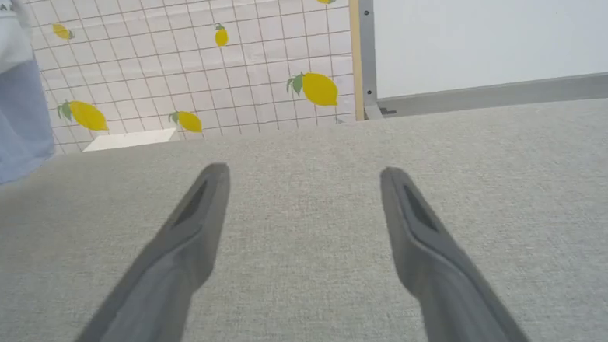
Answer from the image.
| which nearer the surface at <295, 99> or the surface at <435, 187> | the surface at <435, 187> |
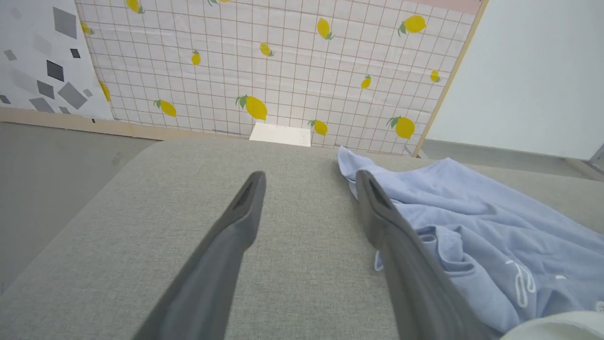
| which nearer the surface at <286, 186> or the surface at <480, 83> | the surface at <286, 186> |
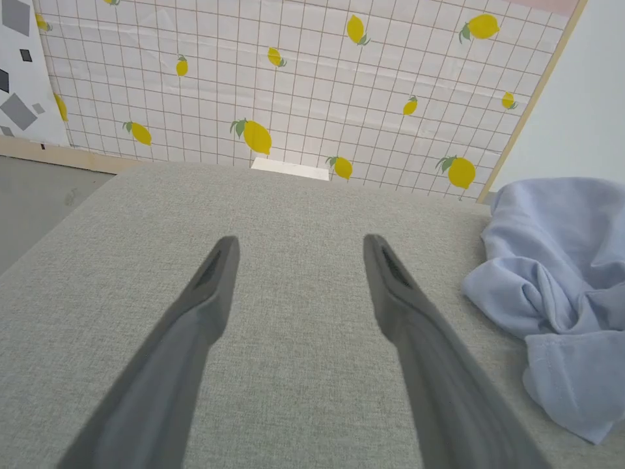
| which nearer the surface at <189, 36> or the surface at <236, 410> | the surface at <236, 410> |
